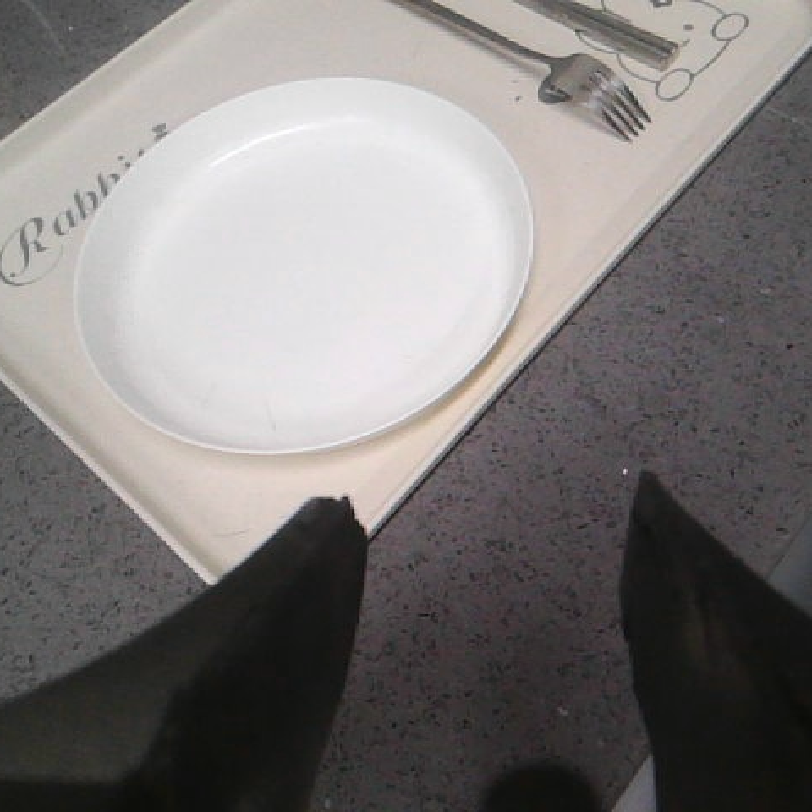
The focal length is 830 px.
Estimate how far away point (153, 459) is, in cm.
31.2
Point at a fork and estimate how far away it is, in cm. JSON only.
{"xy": [581, 80], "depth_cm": 38.9}
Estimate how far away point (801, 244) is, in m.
0.337
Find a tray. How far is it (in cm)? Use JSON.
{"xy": [24, 202], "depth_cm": 38.4}
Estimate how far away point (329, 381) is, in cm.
32.0
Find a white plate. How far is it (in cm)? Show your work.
Location: (310, 261)
Opposite edges: (97, 370), (514, 162)
Apparent size = √((514 − 97)² + (370 − 162)²) = 466 px
Physical size ≈ 18.3 cm
Depth = focal length × physical size / apparent size = 830 × 18.3 / 466 = 32.6 cm
